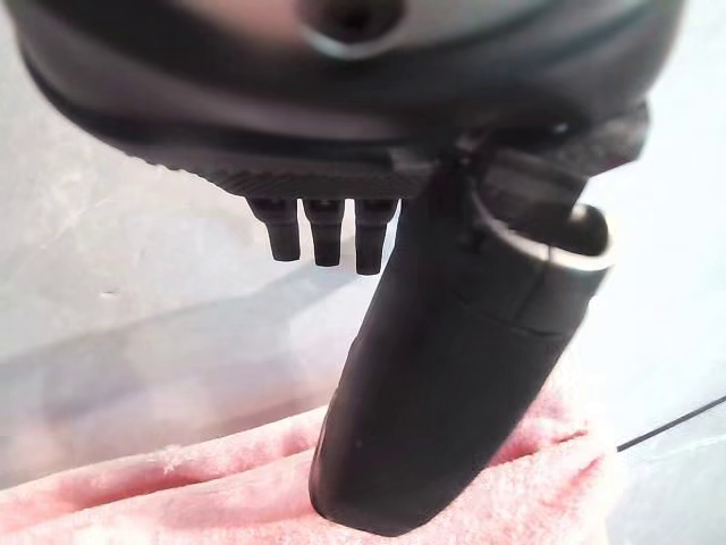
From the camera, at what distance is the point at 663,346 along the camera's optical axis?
0.27 metres

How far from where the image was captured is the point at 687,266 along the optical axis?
0.846 ft

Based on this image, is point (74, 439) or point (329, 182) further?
point (74, 439)

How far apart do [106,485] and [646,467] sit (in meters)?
0.38

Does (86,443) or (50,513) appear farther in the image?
(86,443)

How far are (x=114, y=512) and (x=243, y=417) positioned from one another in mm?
80

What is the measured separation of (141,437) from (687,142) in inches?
16.55

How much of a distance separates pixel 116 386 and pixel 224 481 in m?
0.10

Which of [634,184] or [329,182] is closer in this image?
[329,182]

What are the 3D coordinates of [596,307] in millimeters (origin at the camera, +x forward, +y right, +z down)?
(251, 168, 16)

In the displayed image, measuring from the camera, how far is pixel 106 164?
0.19 m

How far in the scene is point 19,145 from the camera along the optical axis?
0.18 meters

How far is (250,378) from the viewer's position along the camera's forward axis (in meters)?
0.22

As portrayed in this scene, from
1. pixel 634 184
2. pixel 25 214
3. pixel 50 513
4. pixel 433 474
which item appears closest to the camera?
pixel 433 474

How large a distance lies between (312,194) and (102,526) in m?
0.19

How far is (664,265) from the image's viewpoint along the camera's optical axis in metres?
0.25

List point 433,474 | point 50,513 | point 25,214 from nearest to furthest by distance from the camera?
point 433,474 → point 50,513 → point 25,214

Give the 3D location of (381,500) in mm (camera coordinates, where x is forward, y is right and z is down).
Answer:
(69, 3, 43)

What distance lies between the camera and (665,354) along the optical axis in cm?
26.7

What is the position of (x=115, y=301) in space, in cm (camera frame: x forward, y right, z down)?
(20.2, -14.7, 0.9)

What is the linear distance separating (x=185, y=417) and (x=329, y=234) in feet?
0.52

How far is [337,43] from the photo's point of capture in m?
0.04

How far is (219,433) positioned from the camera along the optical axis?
0.740 feet
